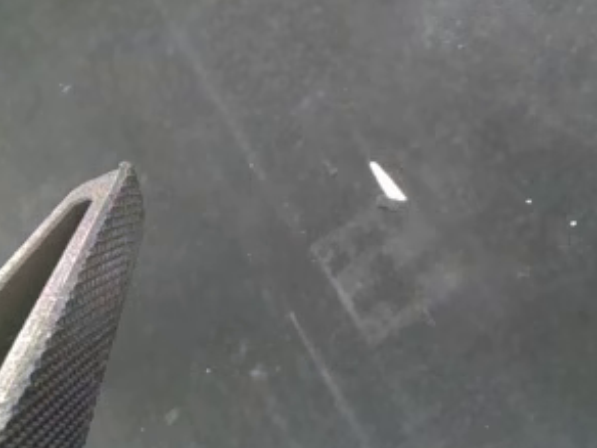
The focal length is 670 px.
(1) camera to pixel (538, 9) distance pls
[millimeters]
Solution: 267
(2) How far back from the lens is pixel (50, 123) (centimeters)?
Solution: 36
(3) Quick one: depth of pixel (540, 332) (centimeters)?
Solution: 24
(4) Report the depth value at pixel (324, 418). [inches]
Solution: 10
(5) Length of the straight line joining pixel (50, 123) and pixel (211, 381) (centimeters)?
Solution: 17
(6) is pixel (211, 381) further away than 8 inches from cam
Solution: Yes.
